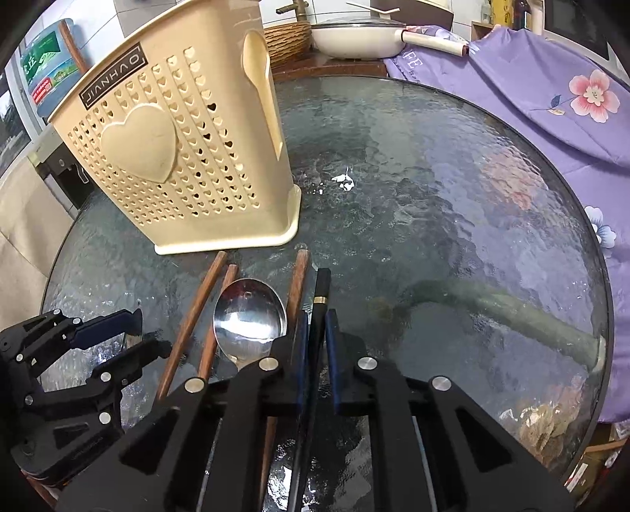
### What is the Euclidean distance between the black chopstick at pixel (321, 292) and the point at (135, 121), in inches? Reply in plain English.
Close to 5.5 in.

### What is the Euclidean distance between the point at (289, 275) and the wooden handle at pixel (208, 353), in inches? Reply in plain English.
Close to 2.8 in.

### What is the Euclidean distance between the point at (386, 346) and the point at (421, 203), in inches? Reply in plain English.
Close to 4.5 in.

### What is the Euclidean distance between the point at (487, 208) and the point at (286, 244), in inches? Reply in plain English.
Close to 6.6 in.

### The wooden handle at pixel (208, 353): less than 3 in from camera? (yes/no)
No

### camera to the black chopstick at pixel (321, 292) distance pls
I need it in inches. Reply in plain English.
Roughly 5.4 in from the viewpoint.

### Tell me the distance between the camera and the point at (421, 203). I need it in inches. Reply in plain English.
The depth is 6.9 in.

### camera distance: the point at (135, 121) less than the point at (487, 208)? (yes/no)
Yes

